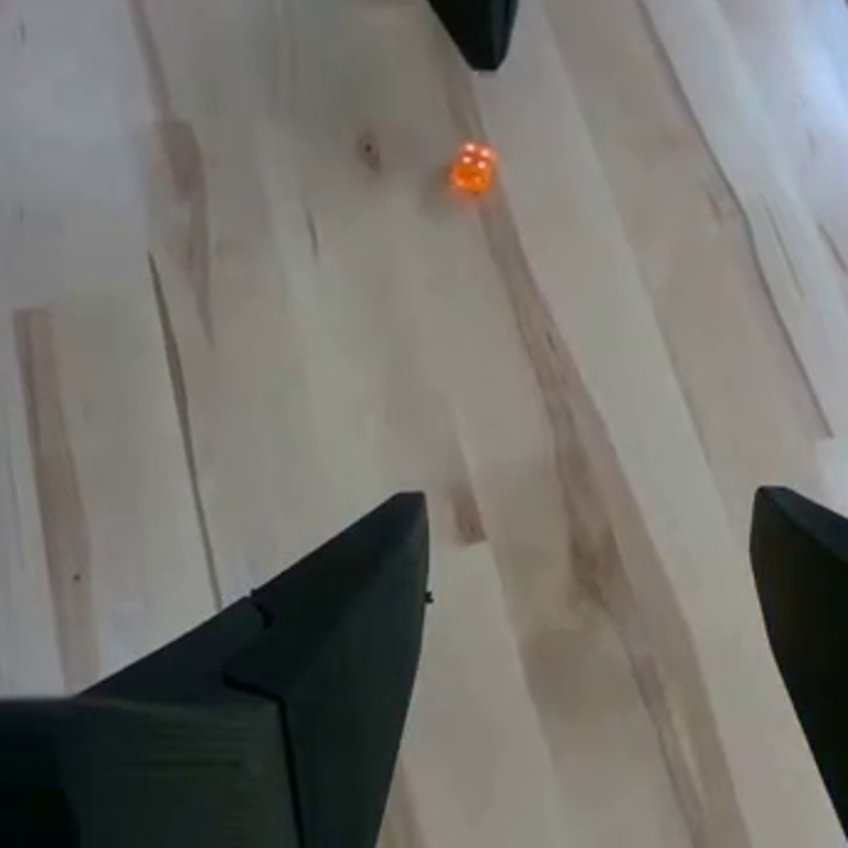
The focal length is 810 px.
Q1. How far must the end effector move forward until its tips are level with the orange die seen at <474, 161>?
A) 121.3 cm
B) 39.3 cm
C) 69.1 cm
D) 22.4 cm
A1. D) 22.4 cm

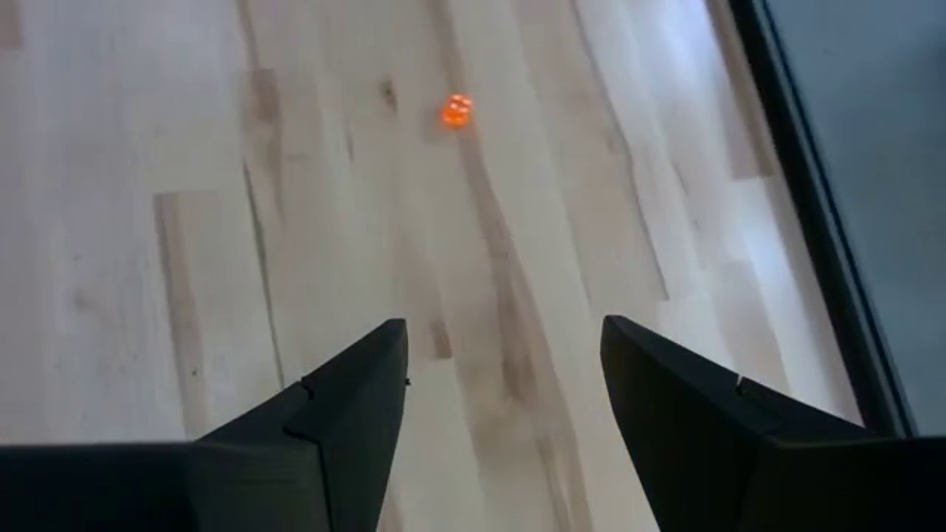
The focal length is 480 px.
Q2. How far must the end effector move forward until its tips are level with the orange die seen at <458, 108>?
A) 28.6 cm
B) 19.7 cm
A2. B) 19.7 cm

